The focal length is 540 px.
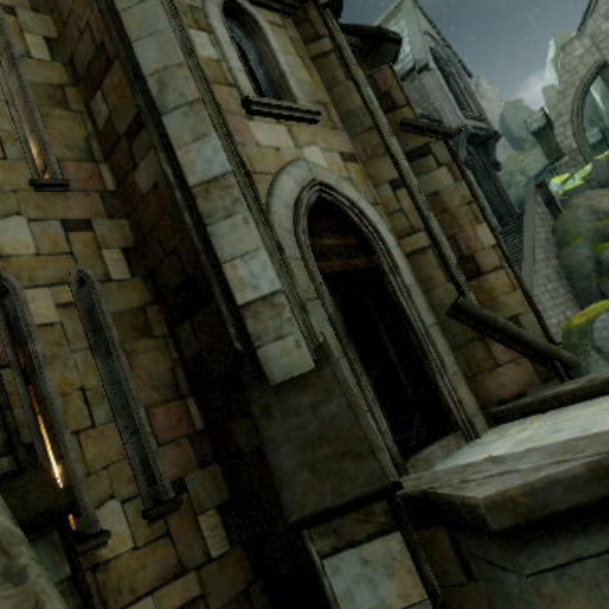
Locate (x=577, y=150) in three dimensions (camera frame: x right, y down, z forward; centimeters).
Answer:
(1608, -913, 3417)

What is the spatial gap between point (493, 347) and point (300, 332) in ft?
12.7

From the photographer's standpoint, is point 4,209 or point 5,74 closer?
point 4,209

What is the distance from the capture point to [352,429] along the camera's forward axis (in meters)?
4.65

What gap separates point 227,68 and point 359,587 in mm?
6395

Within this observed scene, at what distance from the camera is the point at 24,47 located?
7.44 metres

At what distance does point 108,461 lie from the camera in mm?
5798

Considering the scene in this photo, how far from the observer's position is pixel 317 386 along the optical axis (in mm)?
5080

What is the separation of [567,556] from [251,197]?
4166mm

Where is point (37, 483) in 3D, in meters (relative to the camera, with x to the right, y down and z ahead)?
(-2.39, 1.60, 4.55)

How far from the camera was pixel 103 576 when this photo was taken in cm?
528

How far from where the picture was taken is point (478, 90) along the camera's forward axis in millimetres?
73941

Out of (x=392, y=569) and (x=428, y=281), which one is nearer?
(x=392, y=569)

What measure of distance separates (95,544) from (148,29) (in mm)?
5601

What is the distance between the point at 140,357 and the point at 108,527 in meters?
2.04

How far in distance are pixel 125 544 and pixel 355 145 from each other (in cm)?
654

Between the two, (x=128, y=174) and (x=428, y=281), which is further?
(x=428, y=281)

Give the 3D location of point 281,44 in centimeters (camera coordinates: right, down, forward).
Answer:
(-40, -406, 855)

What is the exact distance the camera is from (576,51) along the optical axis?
1322 inches

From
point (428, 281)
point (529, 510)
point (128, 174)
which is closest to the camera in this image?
point (529, 510)

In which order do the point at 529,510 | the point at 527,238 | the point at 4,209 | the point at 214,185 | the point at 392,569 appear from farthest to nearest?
1. the point at 527,238
2. the point at 4,209
3. the point at 214,185
4. the point at 392,569
5. the point at 529,510

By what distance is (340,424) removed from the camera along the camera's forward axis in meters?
4.72

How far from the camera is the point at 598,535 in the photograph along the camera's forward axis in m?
3.69
